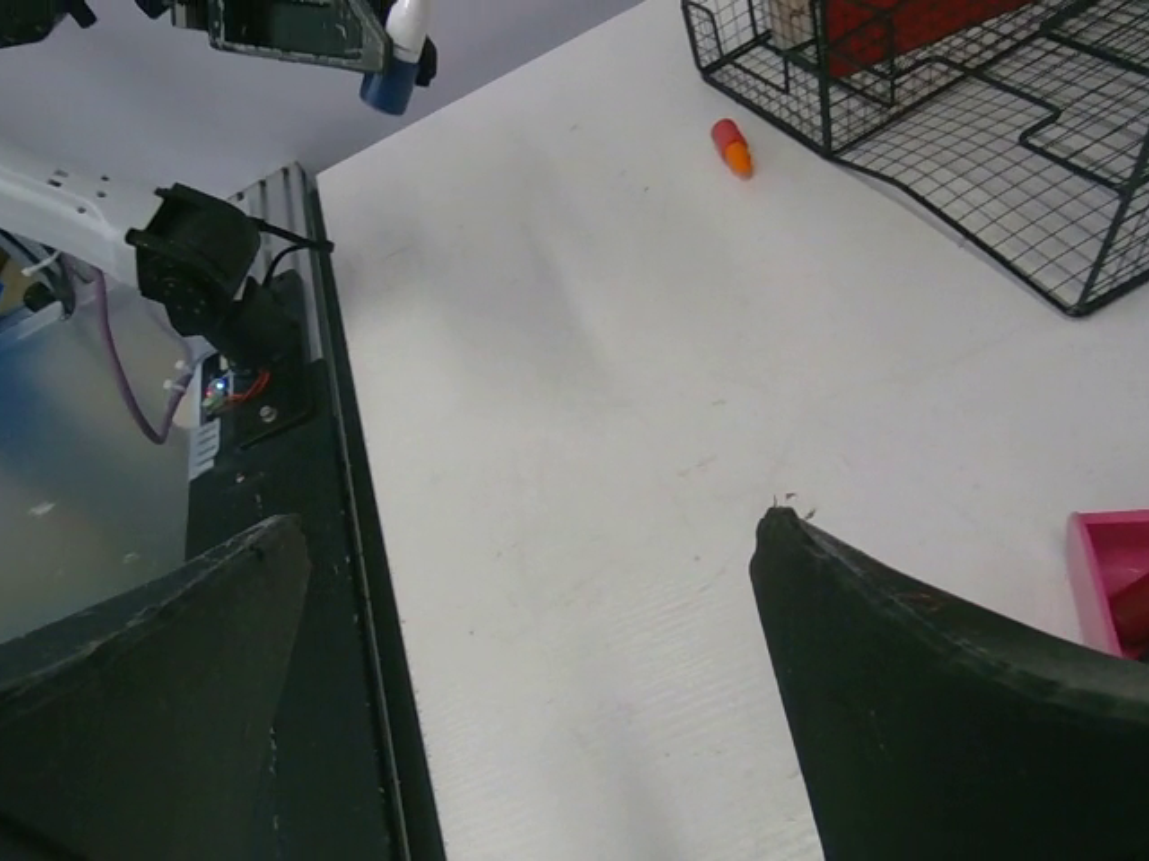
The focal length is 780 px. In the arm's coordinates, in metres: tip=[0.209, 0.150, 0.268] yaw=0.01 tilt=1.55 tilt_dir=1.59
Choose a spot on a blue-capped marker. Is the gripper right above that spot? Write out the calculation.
Blue-capped marker: pixel (385, 85)
Going straight down, the gripper lands at: (741, 814)
Error right in the image ~ -0.070 m
Error up in the image ~ 0.234 m
Image right, in the arm's axes = (cos(yaw), sin(yaw)) = (cos(0.01), sin(0.01)) = (1.000, 0.010)
Image up, in the arm's axes = (-sin(yaw), cos(yaw)) = (-0.010, 1.000)
Move = error right * image right + error up * image up = -0.070 * (1.000, 0.010) + 0.234 * (-0.010, 1.000) = (-0.072, 0.233) m
Target = tip + move = (0.209, 0.150) + (-0.072, 0.233) = (0.137, 0.383) m
Length of the move = sqrt((-0.072)**2 + 0.233**2) = 0.244 m
Lined up (within 0.02 m)? 0.244 >= 0.02, so no
